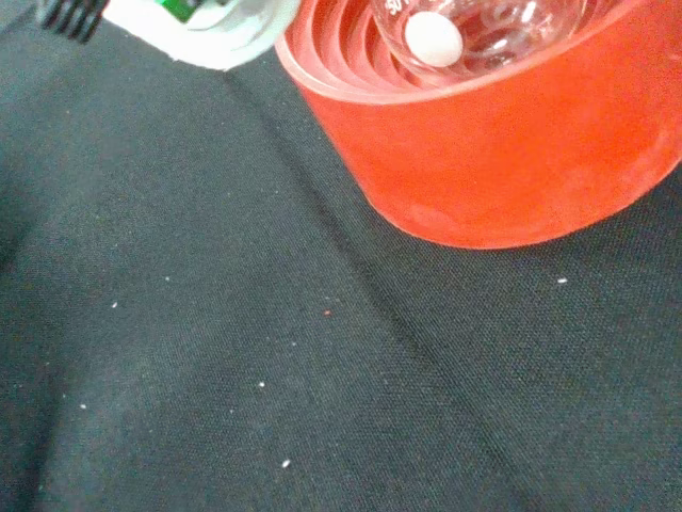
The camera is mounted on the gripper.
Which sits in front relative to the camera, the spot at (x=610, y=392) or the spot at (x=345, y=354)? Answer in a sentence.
In this photo, of the spot at (x=610, y=392) and the spot at (x=345, y=354), the one closer to the camera is the spot at (x=610, y=392).
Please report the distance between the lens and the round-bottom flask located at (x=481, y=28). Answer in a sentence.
Judging by eye, the round-bottom flask located at (x=481, y=28) is 145 mm from the camera.
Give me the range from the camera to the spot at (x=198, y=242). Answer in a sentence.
From where the picture was taken, the spot at (x=198, y=242) is about 196 mm away.
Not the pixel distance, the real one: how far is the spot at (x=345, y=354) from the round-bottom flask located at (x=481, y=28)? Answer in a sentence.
The 3D distance between the spot at (x=345, y=354) and the round-bottom flask located at (x=481, y=28) comes to 80 mm.
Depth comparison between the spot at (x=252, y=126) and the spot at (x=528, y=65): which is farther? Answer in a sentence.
Between the spot at (x=528, y=65) and the spot at (x=252, y=126), the one that lies farther from the camera is the spot at (x=252, y=126).
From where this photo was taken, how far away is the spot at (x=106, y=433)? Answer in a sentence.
The spot at (x=106, y=433) appears at a camera distance of 168 mm.
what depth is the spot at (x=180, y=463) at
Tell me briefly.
The depth of the spot at (x=180, y=463) is 154 mm.
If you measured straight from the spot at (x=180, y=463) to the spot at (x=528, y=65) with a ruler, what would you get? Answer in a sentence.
The spot at (x=180, y=463) and the spot at (x=528, y=65) are 115 mm apart.
